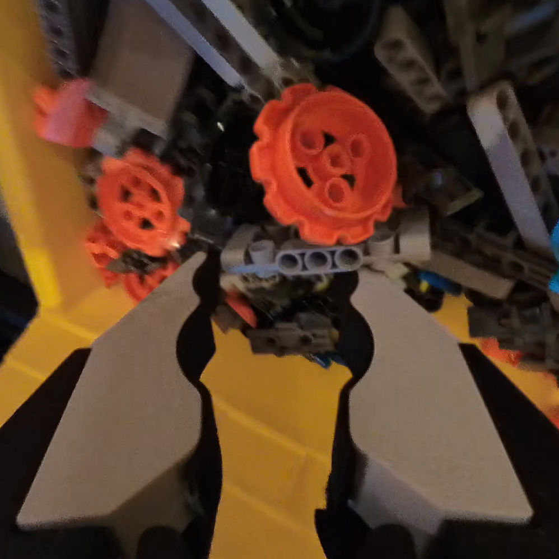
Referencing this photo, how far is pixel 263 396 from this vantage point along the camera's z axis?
197 mm

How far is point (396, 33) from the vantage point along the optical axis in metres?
0.10

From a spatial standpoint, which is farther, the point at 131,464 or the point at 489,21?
the point at 489,21

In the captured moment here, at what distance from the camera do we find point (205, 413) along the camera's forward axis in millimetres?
78

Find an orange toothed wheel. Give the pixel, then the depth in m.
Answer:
[324, 163], 0.104 m

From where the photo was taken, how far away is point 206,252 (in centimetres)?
12.7

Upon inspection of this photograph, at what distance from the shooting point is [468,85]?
107 mm

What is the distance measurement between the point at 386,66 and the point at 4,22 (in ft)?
0.38

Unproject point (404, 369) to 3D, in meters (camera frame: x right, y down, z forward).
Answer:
(0.025, 0.018, 0.087)

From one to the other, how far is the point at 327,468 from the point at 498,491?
12.2 cm

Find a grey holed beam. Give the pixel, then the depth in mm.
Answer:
[318, 259], 126 mm

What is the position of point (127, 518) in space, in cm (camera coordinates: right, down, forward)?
(-2.1, 3.4, 6.3)

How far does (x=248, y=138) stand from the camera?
0.14m

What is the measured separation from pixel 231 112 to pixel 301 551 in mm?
150

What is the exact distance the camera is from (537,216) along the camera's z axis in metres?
0.12

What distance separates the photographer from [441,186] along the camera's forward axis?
0.12 m

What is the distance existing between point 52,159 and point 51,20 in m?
0.06
